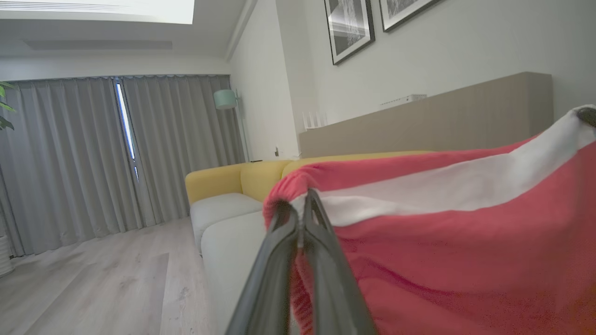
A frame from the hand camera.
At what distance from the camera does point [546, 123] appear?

71 cm

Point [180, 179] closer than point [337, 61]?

No

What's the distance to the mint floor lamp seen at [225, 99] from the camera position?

294 cm

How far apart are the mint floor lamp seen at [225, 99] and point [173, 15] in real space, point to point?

101 cm

